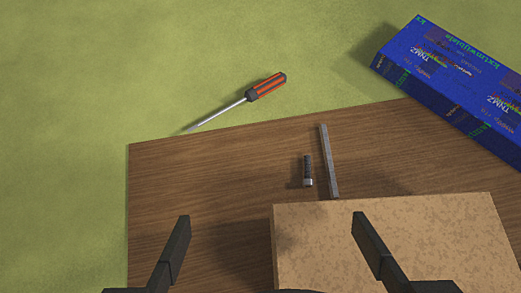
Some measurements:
**I need the distance between the fingertips and the bolt. [millimetres] Leave out the unit.**
90

**Depth estimate for the screwdriver at pixel x=251, y=94, please. [millimetres] Leave out the unit.**
247

**In a straight line, how far is point x=190, y=136 from the fingertips, in millimetres? Leave out the unit.**
133

**The box at pixel x=410, y=233 vs the driver bit at pixel x=329, y=162, closer to tool tip?**
box

**What's the forward offset of the box at pixel x=457, y=85 from the fingertips along the tool axis, in millimetres? Leave out the unit.**
116

